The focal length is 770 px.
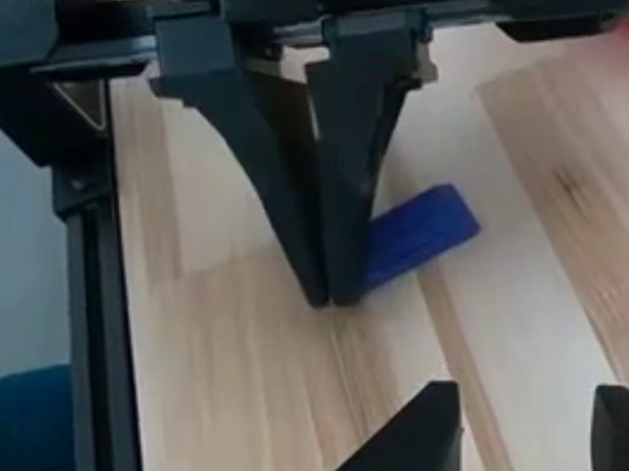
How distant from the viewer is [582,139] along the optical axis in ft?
0.849

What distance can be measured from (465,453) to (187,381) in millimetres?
95

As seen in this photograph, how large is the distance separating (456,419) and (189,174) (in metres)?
0.231

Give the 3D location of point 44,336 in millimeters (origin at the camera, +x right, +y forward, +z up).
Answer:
(-466, 1447, -181)

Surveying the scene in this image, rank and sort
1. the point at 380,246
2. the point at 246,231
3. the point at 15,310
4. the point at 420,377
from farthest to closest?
the point at 15,310, the point at 246,231, the point at 380,246, the point at 420,377

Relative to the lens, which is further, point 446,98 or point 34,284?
point 34,284

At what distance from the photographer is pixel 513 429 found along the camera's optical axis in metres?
0.208

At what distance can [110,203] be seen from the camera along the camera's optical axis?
318mm

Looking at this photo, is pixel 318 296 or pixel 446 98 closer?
pixel 318 296

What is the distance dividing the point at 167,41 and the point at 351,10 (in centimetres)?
5.1

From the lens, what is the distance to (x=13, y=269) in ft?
5.172

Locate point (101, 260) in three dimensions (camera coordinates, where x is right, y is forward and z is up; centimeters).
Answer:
(-7.7, 30.2, -1.0)

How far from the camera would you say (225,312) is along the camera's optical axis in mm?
267

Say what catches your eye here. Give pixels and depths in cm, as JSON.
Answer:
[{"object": "small blue eraser", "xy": [425, 227], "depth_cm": 25.5}, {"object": "dark frame rail", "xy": [98, 374], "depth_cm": 27.1}]

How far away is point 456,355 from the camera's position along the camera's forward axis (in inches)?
8.96

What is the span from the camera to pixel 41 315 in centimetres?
147.7

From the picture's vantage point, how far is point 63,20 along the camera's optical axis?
0.289 meters

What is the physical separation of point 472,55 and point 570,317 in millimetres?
123
